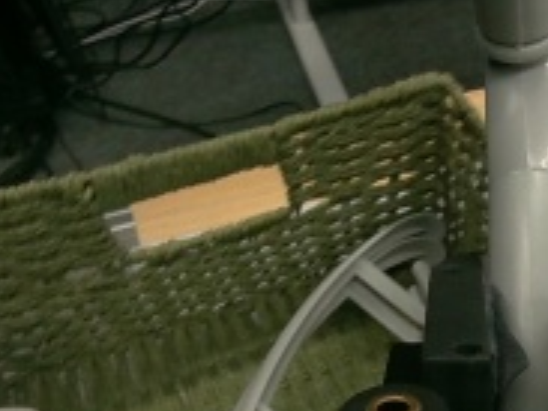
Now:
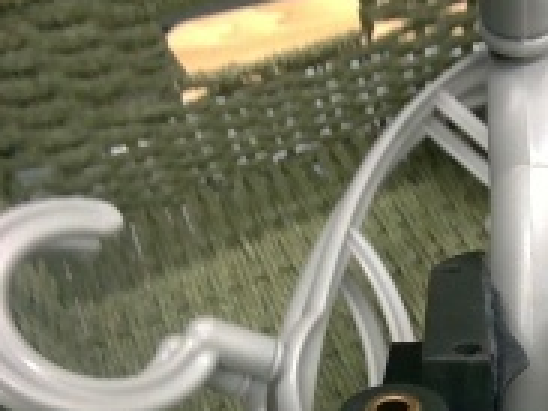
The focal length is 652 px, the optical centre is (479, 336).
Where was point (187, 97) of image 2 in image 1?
[129, 269]
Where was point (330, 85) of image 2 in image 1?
[264, 250]
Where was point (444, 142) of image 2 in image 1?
[365, 303]
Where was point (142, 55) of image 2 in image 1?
[87, 242]
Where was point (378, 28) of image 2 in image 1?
[306, 205]
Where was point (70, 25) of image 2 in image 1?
[22, 224]
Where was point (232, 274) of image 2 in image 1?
out of view
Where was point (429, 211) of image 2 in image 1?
[352, 360]
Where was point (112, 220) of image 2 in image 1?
out of view
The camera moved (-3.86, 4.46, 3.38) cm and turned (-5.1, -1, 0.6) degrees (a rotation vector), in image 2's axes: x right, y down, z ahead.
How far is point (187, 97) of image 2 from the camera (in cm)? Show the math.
Same point in image 1: (129, 269)
Lens distortion: small
With the camera's turn undone = (129, 269) rotated by (5.1, 1, -0.6) degrees = (138, 214)
Disparity in y = 214 - 97 = 117 px
Pixels from centre = 214 - 336 = -122 px
Depth = (focal length * move down - pixels from centre * move ahead) / disparity = (652 * 4.46 - (-122) * 3.38) / 117 = (2907.92 - (-412.36)) / 117 = 3320.28 / 117 = 28.4 cm
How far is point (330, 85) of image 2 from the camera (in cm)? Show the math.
Same point in image 1: (264, 250)
Lens distortion: small
With the camera's turn undone = (264, 250) rotated by (5.1, 1, -0.6) degrees = (272, 193)
Disparity in y = 193 - 85 = 108 px
Pixels from centre = 193 - 336 = -143 px
Depth = (focal length * move down - pixels from centre * move ahead) / disparity = (652 * 4.46 - (-143) * 3.38) / 108 = (2907.92 - (-483.34)) / 108 = 3391.26 / 108 = 31.4 cm
